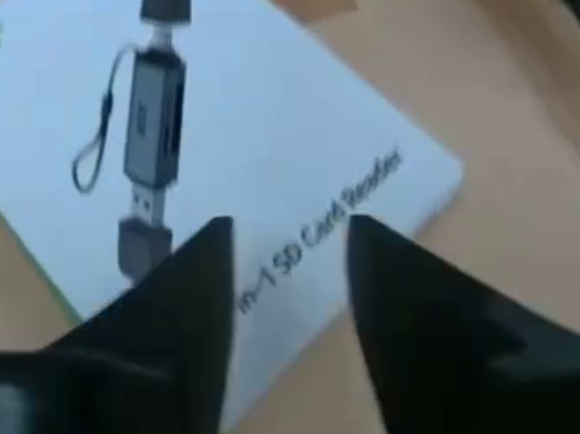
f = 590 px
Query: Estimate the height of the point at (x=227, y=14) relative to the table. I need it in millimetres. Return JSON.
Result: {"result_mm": 17}
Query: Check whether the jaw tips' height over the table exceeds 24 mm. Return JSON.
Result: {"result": true}
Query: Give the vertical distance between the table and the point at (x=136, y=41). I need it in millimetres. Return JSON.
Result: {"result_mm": 17}
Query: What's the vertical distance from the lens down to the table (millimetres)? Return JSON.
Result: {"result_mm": 144}
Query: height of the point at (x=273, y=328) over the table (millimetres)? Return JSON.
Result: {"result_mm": 16}
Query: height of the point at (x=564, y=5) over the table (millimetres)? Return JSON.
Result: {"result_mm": 0}
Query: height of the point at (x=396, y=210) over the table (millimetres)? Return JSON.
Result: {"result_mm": 17}
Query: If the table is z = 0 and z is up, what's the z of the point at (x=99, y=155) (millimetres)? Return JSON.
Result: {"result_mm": 17}
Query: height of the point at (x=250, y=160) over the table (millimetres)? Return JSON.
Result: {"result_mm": 17}
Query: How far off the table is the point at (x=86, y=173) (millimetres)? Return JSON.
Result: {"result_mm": 16}
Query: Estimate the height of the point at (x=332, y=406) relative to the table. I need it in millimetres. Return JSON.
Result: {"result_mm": 0}
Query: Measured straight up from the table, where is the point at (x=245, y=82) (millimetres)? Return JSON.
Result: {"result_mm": 17}
